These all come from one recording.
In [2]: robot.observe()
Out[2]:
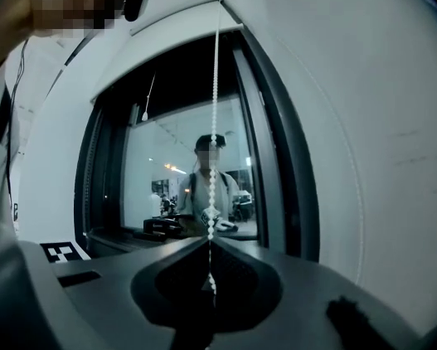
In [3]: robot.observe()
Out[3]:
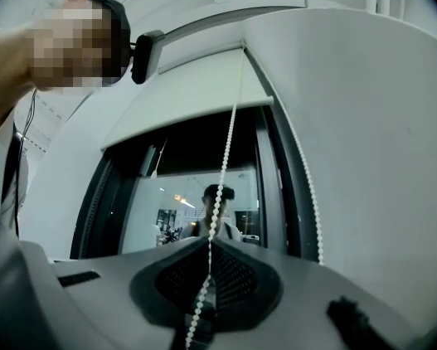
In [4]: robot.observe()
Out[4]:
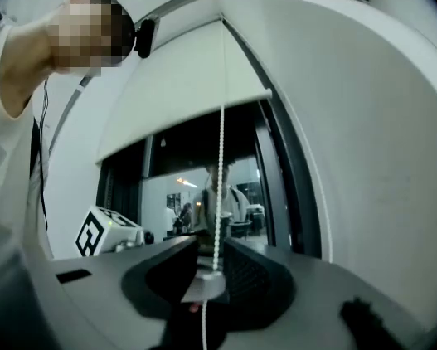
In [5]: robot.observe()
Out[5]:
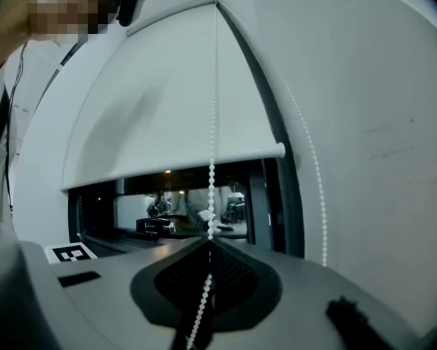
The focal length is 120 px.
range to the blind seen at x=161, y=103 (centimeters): 25.8
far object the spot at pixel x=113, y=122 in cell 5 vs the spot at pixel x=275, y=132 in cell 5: spot at pixel x=113, y=122 in cell 5
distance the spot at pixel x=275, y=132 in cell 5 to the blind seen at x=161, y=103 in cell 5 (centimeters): 26.4
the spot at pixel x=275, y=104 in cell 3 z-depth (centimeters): 31.4
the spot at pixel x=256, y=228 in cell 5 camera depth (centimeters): 23.1
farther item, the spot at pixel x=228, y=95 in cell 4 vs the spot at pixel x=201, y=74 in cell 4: spot at pixel x=201, y=74 in cell 4
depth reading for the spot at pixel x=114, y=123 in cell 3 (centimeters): 52.3
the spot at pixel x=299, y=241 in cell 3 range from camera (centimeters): 16.5
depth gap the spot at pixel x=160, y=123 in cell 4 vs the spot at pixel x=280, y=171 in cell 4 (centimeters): 8.0
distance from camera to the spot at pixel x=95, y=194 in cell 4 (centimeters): 41.4
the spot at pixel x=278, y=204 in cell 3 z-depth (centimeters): 23.3
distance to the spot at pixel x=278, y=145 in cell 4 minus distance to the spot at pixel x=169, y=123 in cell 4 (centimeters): -6.3
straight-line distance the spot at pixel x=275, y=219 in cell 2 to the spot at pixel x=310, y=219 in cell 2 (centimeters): 6.5
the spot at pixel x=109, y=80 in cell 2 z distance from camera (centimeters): 41.1
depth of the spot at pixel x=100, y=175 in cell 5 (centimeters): 24.5
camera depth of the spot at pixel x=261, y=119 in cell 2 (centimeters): 25.6
